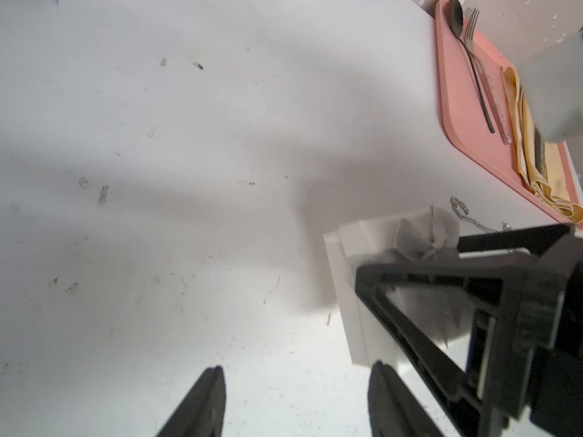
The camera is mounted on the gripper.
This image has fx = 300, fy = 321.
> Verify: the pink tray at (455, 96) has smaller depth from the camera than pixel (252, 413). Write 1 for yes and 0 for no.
0
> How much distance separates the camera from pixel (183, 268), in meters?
0.176 m
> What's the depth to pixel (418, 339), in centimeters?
13.5 cm
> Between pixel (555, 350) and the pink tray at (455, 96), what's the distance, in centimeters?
40.5 cm
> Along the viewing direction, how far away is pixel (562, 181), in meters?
0.518 m
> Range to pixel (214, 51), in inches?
8.9 in
